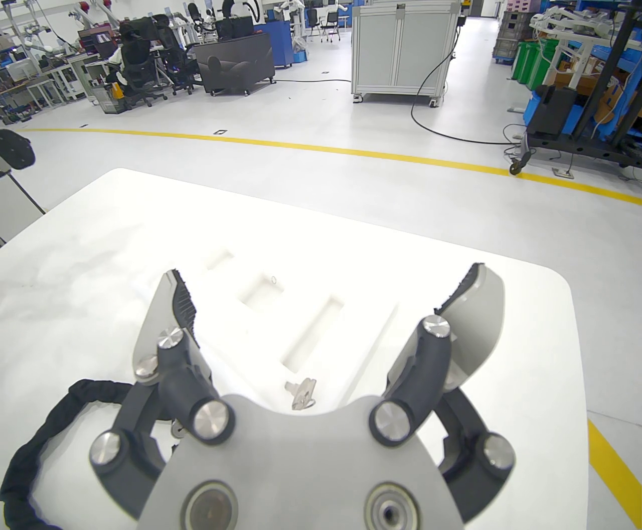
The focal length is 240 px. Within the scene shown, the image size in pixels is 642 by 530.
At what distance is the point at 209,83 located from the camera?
3434 millimetres

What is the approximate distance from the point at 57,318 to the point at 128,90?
5031 mm

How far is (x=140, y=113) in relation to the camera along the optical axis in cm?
345.5

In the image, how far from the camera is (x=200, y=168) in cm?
201.3

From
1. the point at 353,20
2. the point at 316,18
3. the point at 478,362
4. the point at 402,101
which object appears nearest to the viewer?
the point at 478,362

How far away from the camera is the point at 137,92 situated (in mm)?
3693

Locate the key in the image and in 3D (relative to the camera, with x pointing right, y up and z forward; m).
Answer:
(301, 395), at (-0.005, -0.106, 0.187)

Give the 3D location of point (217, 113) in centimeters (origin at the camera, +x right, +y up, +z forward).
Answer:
(-113.2, 184.8, 296.7)

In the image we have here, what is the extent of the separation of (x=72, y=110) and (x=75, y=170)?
3562 millimetres

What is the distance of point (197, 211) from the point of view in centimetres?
47.9

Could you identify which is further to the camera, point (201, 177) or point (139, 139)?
point (139, 139)

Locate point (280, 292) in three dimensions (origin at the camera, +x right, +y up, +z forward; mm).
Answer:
(-36, -42, 308)

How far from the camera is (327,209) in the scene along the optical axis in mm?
1467

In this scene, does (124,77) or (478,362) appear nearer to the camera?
(478,362)

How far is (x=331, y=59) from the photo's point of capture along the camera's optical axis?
14.305 feet

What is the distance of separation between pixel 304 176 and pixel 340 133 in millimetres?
773

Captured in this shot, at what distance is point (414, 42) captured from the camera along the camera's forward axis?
211.6 centimetres

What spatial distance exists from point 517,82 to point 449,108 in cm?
175.7
